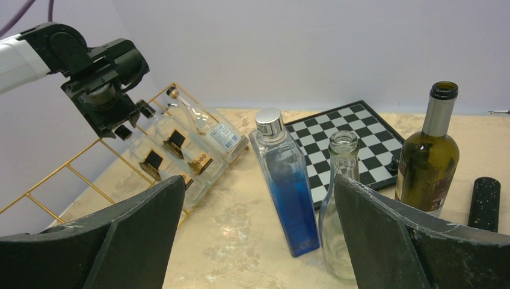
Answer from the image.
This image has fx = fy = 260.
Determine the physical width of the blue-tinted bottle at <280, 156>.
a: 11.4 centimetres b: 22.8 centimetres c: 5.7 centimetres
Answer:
c
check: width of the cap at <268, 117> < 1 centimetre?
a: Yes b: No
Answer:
b
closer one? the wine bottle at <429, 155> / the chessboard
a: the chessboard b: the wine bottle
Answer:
b
